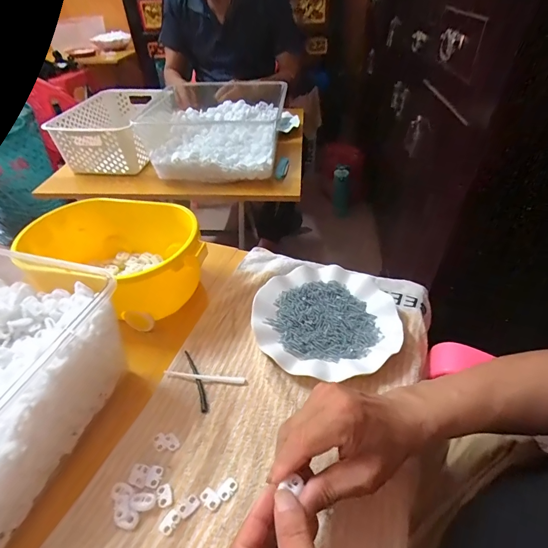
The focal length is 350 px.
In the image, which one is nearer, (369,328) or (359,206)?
(369,328)

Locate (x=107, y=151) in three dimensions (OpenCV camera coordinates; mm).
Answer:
(-371, -272, 776)

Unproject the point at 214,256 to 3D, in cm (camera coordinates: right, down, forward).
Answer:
(-9.9, -3.0, 58.3)

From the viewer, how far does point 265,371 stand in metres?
0.407

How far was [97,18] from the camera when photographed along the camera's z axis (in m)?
2.143

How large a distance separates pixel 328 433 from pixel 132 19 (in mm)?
1853

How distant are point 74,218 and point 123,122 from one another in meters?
0.624

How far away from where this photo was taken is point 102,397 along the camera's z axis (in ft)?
1.229

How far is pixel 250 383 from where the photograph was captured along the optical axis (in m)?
0.401

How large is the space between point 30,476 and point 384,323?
393 mm

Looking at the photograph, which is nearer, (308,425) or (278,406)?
(308,425)

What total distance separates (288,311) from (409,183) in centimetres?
99.4

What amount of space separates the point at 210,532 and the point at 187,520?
0.075ft

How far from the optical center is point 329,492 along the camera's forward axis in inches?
10.06

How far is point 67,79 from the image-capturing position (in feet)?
6.478

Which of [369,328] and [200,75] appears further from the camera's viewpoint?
[200,75]

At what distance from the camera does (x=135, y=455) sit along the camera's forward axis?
0.346 meters

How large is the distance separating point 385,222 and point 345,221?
0.164m

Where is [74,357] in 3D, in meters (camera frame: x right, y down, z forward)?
(-0.179, 0.075, 0.312)

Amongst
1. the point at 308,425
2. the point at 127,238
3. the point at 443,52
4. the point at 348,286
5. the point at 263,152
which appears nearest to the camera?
the point at 308,425

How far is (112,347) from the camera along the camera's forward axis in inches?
14.40

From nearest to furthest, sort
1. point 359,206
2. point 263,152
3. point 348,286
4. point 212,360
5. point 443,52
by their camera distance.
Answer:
point 212,360, point 348,286, point 443,52, point 263,152, point 359,206

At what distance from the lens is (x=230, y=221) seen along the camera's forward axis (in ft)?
4.587
